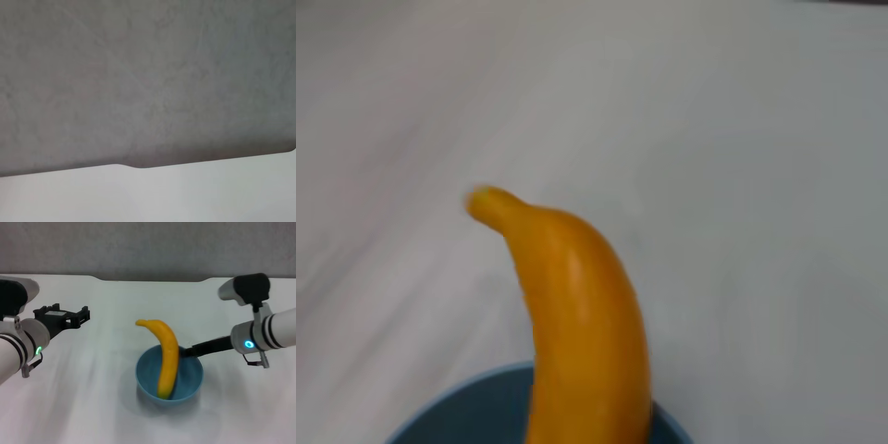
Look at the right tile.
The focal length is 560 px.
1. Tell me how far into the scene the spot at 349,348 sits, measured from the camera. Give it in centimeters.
The camera is 34.1 centimeters from the spot at 349,348.
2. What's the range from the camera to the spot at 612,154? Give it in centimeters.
Roughly 38.0 centimeters from the viewpoint.
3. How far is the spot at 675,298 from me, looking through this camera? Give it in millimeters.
Depth: 298 millimeters.
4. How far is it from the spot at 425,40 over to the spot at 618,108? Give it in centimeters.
The distance is about 25.2 centimeters.
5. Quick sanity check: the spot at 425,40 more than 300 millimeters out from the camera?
Yes
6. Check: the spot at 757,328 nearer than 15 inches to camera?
Yes
